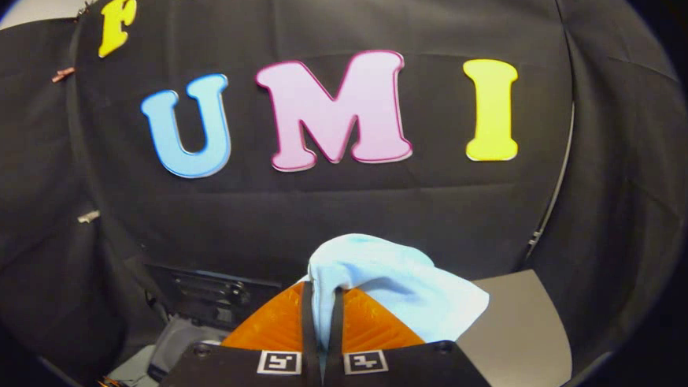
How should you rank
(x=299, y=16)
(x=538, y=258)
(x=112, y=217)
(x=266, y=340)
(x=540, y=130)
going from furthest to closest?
1. (x=112, y=217)
2. (x=538, y=258)
3. (x=540, y=130)
4. (x=299, y=16)
5. (x=266, y=340)

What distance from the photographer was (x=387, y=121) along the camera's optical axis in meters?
0.584

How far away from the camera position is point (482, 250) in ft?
2.419

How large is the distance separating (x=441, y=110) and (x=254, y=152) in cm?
49.1

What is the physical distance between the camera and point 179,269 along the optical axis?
0.446m

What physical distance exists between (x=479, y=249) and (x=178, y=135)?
3.349ft

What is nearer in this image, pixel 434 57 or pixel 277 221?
pixel 434 57

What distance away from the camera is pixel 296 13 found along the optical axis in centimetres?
47.5

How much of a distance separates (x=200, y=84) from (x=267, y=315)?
712 millimetres

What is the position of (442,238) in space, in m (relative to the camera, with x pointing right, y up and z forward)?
(0.295, -0.155, 0.721)

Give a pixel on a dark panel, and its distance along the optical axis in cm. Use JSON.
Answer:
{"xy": [208, 291], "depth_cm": 44.2}

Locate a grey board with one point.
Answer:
(523, 336)

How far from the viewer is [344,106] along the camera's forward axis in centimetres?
57.5

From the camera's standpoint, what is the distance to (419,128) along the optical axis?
0.584 meters

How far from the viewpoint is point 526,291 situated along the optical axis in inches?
19.26

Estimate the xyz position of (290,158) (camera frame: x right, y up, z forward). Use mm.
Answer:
(-138, 101, 646)

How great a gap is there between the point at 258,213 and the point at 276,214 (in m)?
0.058

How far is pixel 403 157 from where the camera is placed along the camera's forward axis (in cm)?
62.0

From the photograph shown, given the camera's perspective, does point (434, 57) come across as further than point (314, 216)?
No

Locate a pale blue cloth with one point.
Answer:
(398,284)
